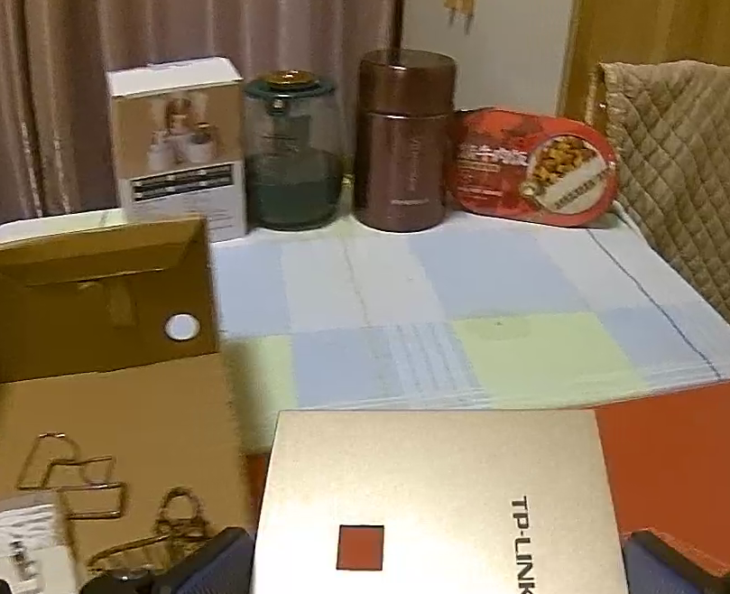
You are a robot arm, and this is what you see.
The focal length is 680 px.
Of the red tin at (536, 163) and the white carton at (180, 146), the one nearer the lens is the white carton.
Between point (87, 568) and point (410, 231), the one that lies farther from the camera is point (410, 231).
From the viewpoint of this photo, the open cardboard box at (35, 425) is 18.9 in away.
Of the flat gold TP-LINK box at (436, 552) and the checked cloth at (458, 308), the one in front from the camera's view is the flat gold TP-LINK box.
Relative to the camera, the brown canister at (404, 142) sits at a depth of 28.4 in.
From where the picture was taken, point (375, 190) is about 29.7 in away.
